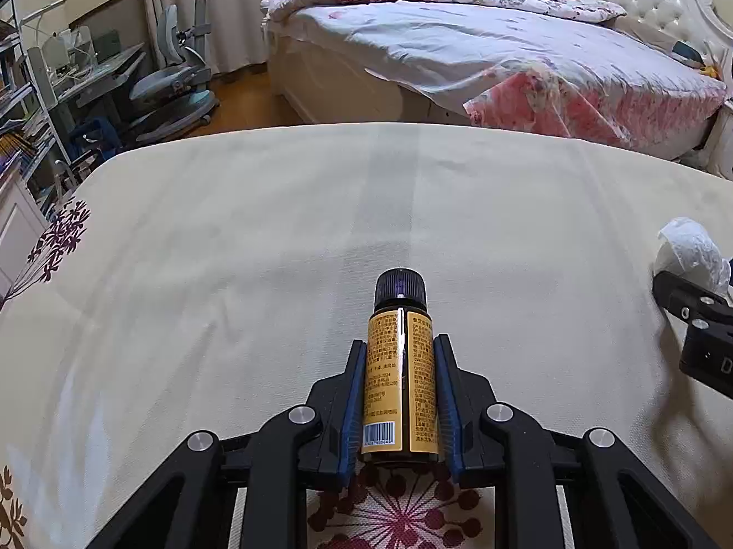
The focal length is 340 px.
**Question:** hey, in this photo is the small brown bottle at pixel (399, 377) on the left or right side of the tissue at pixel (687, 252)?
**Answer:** Left.

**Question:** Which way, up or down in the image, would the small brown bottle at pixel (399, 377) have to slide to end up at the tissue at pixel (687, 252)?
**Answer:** Up.

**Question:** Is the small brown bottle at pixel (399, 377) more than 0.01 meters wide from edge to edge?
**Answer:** Yes.

